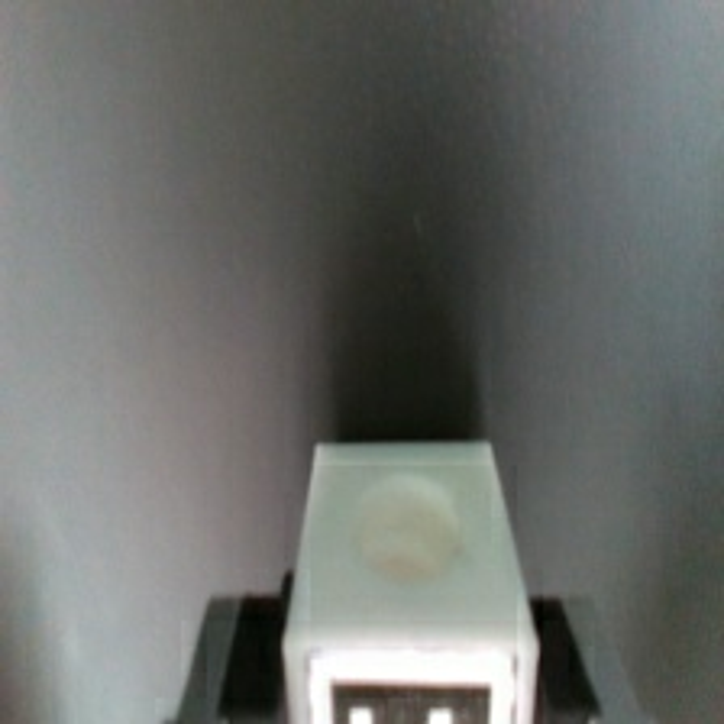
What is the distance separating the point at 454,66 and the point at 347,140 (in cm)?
1.8

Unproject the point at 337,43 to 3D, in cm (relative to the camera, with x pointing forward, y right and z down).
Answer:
(7.9, -0.5, -2.7)

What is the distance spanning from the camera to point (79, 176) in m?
0.086

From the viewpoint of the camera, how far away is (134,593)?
10.1 centimetres

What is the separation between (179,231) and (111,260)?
0.013 metres

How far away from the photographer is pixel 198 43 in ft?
0.263

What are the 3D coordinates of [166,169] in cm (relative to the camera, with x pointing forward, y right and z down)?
(8.5, -3.3, -1.7)

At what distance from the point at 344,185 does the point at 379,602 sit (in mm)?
39

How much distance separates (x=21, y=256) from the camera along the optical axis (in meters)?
0.089

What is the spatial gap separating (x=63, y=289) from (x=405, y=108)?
6.2 centimetres

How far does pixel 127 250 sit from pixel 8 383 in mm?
29

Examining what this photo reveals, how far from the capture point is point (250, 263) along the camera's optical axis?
87 millimetres

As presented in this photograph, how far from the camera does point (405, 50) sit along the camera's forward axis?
79 mm

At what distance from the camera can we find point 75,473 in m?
0.097

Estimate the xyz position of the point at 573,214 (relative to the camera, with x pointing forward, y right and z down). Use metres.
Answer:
(0.082, 0.033, -0.013)

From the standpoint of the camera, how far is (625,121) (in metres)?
0.079

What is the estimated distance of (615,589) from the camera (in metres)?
0.095

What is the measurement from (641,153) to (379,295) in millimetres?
43
